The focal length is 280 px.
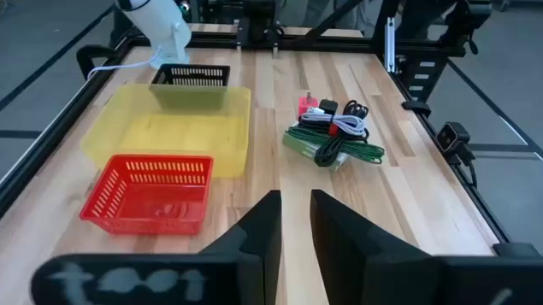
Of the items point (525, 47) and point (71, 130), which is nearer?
point (71, 130)

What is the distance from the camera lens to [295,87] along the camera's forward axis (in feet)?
2.237

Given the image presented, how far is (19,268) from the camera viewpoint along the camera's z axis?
34.0 centimetres

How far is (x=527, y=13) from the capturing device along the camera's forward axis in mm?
3834

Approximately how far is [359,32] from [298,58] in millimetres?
265

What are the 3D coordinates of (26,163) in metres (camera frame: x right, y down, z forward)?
(-0.395, 0.018, 0.443)

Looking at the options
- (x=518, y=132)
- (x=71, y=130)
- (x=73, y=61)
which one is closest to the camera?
(x=71, y=130)

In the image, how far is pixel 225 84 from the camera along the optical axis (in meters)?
0.621

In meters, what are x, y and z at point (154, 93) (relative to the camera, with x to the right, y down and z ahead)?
(-0.231, -0.116, 0.546)

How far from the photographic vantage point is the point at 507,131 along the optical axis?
1.925 meters

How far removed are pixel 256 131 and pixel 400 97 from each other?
0.380m

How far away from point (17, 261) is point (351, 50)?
0.869 metres

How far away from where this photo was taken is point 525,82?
2.420 m

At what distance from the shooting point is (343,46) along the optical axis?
2.730ft

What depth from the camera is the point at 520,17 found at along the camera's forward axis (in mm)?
3696

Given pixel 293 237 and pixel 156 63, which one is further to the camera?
pixel 156 63

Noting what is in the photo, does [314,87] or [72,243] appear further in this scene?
[314,87]

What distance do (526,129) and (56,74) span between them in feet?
11.443

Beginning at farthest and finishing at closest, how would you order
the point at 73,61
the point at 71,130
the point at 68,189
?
1. the point at 73,61
2. the point at 71,130
3. the point at 68,189

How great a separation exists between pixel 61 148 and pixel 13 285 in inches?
9.54

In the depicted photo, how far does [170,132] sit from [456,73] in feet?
9.212

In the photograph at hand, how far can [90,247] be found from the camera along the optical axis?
14.36 inches

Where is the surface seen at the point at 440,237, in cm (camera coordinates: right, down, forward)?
(25.2, 12.6, 40.7)
